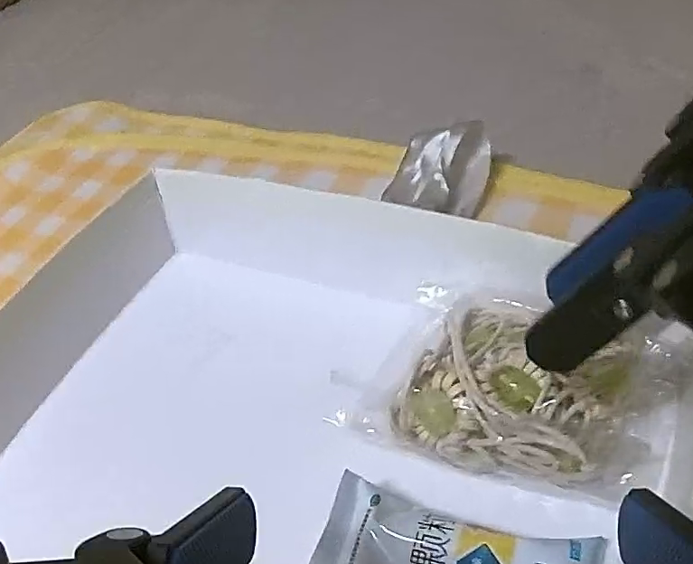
Please determine whether the surface at [533, 258] is closer to the camera than the surface at [61, 55]. (yes/no) yes
Do you have the white shallow box in sight? (yes/no) yes
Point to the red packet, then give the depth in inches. not in view
